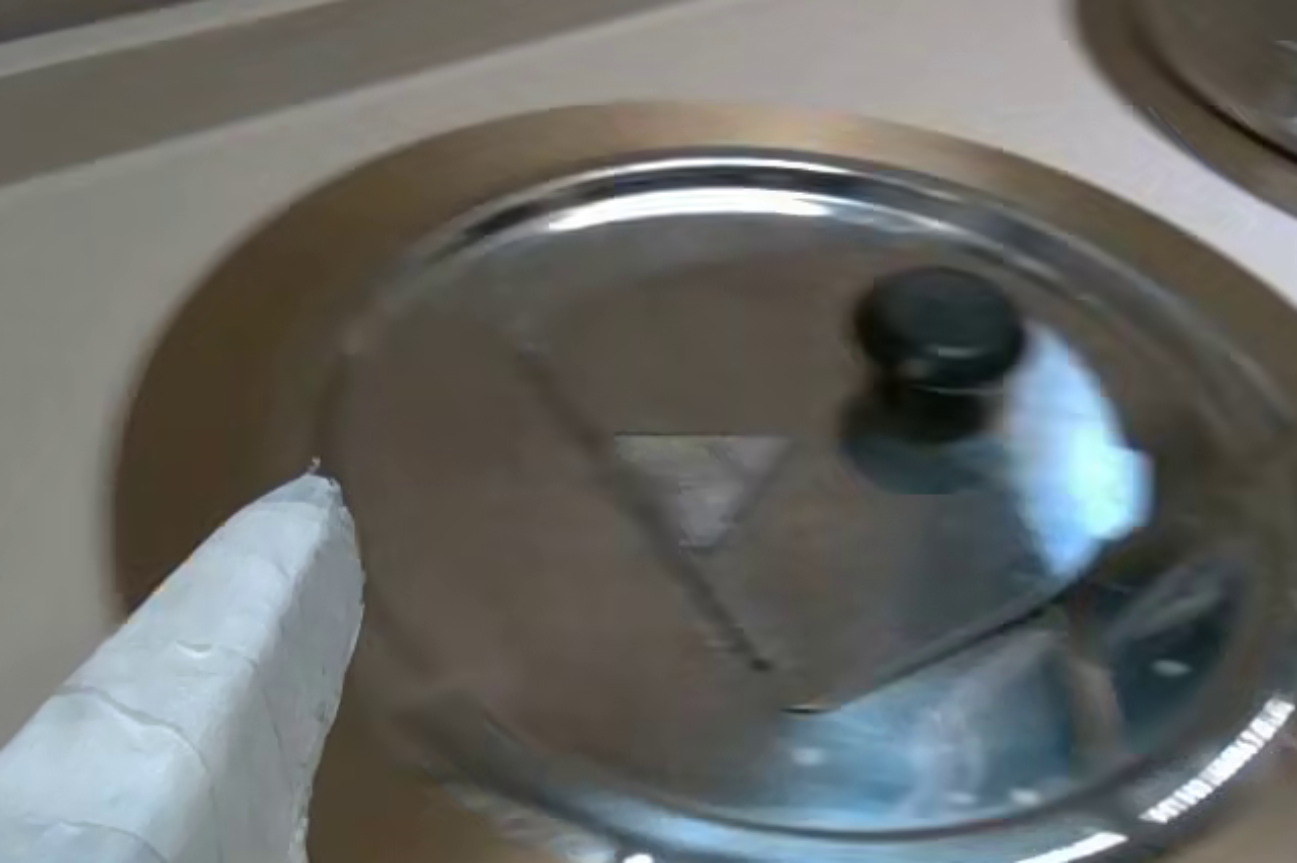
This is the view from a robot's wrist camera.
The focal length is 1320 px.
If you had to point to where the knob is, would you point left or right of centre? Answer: Right.
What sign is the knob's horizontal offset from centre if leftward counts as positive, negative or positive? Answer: Negative.
